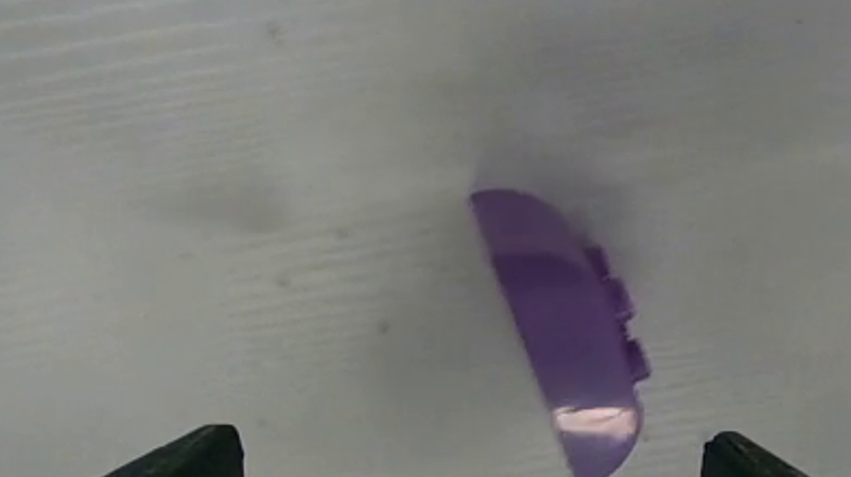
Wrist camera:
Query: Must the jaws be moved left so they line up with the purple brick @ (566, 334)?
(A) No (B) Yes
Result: A
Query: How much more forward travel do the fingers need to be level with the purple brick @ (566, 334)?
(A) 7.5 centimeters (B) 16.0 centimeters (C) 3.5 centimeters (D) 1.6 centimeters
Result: C
